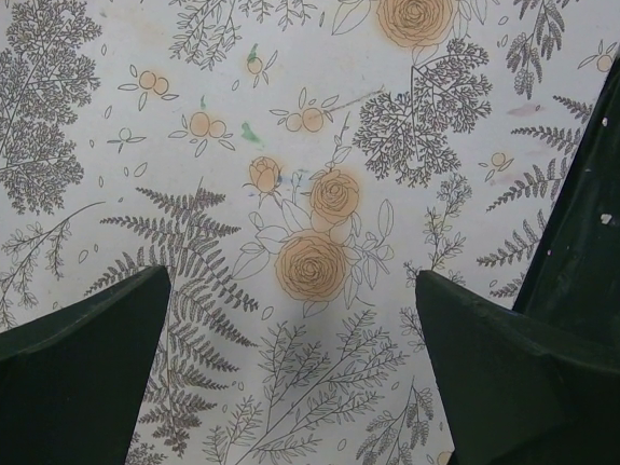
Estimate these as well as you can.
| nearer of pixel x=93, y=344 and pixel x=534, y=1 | pixel x=93, y=344 |
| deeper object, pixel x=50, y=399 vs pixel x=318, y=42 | pixel x=318, y=42 |
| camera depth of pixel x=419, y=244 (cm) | 23.4 |
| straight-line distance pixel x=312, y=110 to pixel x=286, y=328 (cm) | 12.1 |
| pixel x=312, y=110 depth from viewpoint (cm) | 22.5 |
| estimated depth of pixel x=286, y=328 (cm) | 23.9 |
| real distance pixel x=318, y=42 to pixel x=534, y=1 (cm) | 11.4 |
